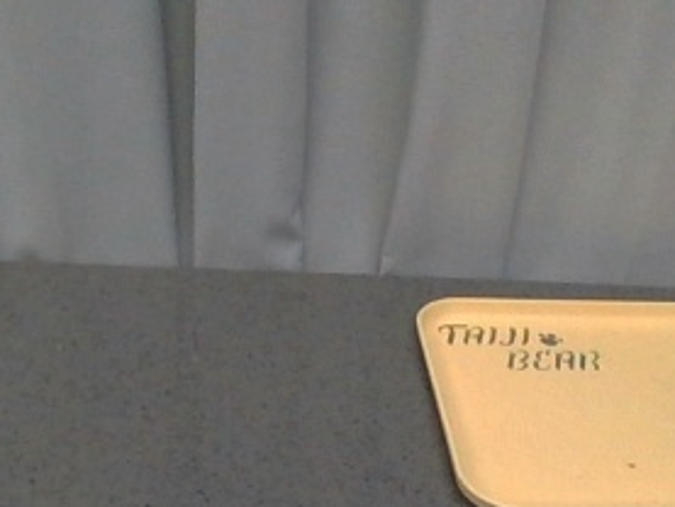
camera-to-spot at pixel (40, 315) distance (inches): 26.5
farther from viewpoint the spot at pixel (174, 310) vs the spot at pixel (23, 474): spot at pixel (174, 310)
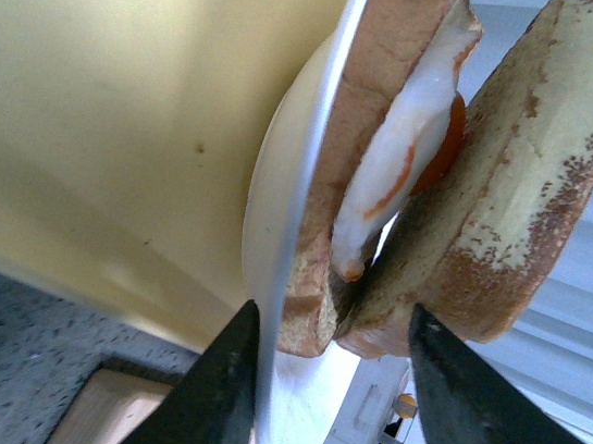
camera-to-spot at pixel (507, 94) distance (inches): 3.9
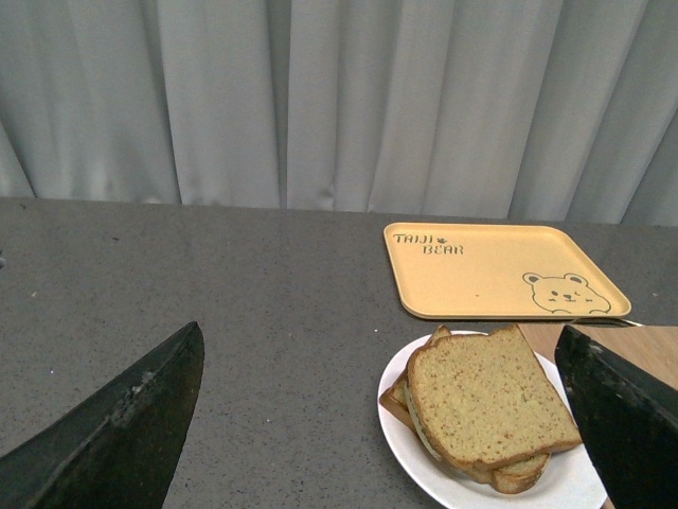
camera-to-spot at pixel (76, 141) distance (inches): 27.2
